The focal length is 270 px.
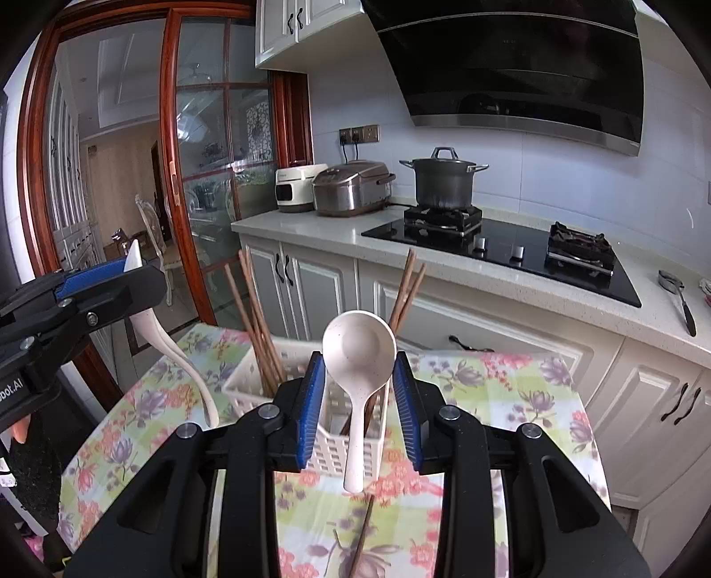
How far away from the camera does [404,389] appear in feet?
0.313

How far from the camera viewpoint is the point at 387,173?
109.8 centimetres

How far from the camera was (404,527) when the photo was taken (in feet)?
0.696

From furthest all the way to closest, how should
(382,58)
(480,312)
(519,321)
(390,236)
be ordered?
(382,58), (390,236), (480,312), (519,321)

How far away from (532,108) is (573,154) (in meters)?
0.241

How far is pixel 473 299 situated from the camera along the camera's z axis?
0.600 metres

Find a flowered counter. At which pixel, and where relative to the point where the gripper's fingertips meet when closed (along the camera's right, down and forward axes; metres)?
(511, 391), offset (0.245, 0.119, 0.240)

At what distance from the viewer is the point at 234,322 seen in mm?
1580

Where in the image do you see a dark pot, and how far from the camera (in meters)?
(442, 178), 0.735 meters

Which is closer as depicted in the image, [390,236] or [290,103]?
[390,236]

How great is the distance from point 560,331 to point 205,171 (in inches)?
62.28

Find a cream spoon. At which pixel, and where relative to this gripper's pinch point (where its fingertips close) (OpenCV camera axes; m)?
[357,351], offset (-0.001, -0.011, -0.008)

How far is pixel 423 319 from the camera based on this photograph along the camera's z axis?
0.723 meters

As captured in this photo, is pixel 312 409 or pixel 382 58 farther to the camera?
pixel 382 58

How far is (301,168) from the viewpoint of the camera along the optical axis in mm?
1159

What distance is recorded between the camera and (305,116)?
53.81 inches

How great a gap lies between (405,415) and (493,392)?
0.367 meters

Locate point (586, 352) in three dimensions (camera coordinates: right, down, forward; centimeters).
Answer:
(51.1, 13.1, 44.0)

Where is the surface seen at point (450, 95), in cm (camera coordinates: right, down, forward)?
(33.5, -71.5, 75.5)

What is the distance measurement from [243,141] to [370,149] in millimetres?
716

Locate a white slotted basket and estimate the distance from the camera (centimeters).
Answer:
[337,440], 22.5 centimeters
